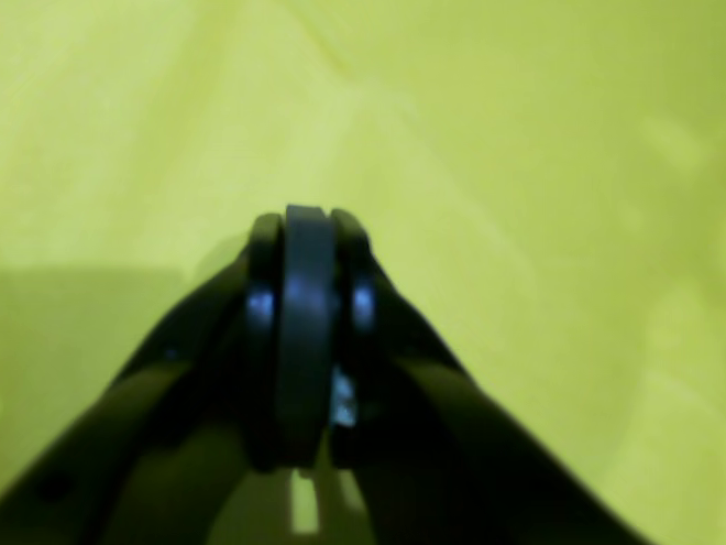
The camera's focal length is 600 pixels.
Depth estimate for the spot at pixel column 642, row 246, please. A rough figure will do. It's roughly 17 centimetres from the lens.
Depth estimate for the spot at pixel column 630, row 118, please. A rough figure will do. It's roughly 18 centimetres from the lens.
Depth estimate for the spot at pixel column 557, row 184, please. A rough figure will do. It's roughly 16 centimetres from the lens.
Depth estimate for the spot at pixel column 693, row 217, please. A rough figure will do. It's roughly 17 centimetres from the lens.
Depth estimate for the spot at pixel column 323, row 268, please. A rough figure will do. It's roughly 10 centimetres from the lens.
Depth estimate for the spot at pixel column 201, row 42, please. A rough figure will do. It's roughly 14 centimetres from the lens.
